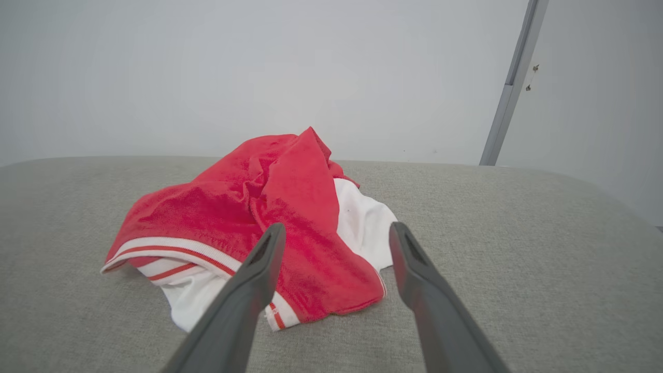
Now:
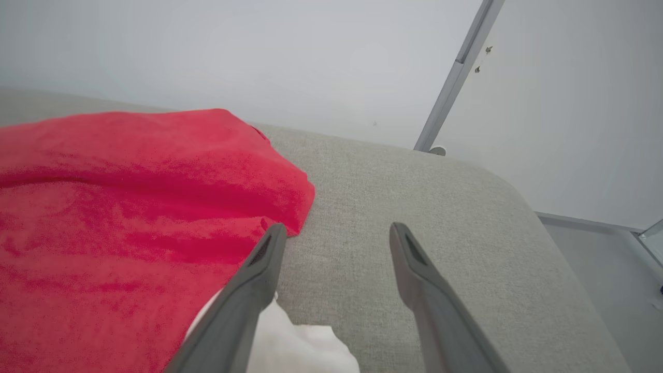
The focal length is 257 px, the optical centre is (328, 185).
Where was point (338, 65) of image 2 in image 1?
[395, 105]
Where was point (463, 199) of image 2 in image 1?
[549, 197]
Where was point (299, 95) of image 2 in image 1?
[362, 135]
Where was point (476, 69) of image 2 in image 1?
[527, 88]
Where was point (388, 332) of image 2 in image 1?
[508, 306]
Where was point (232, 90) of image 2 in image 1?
hidden
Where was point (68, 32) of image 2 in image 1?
[183, 111]
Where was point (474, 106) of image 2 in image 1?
[533, 122]
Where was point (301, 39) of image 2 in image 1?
[362, 89]
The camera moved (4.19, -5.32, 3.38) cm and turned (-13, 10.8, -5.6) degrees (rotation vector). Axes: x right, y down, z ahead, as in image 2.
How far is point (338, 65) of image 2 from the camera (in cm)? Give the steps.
Same point in image 1: (395, 105)
Lens distortion: small
Corrected for the turn = (395, 105) rotated by (13, -10.8, 5.6) degrees = (360, 44)
Shift in x = 360 - 338 = 22 px
Pixels from centre = 360 - 328 = 32 px
Depth = (focal length * move right - pixels from centre * move ahead) / shift = (257 * 4.19 - 32 * 3.38) / 22 = (1076.83 - 108.16) / 22 = 968.67 / 22 = 44.0 cm
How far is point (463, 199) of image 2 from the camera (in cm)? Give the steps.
Same point in image 1: (549, 197)
Lens distortion: small
Corrected for the turn = (549, 197) rotated by (13, -10.8, 5.6) degrees = (478, 157)
Shift in y = 157 - 199 = -42 px
Pixels from centre = 157 - 185 = -28 px
Depth = (focal length * move down - pixels from centre * move ahead) / shift = (257 * (-5.32) - (-28) * 3.38) / (-42) = (-1367.24 - (-94.64)) / (-42) = -1272.6 / (-42) = 30.3 cm
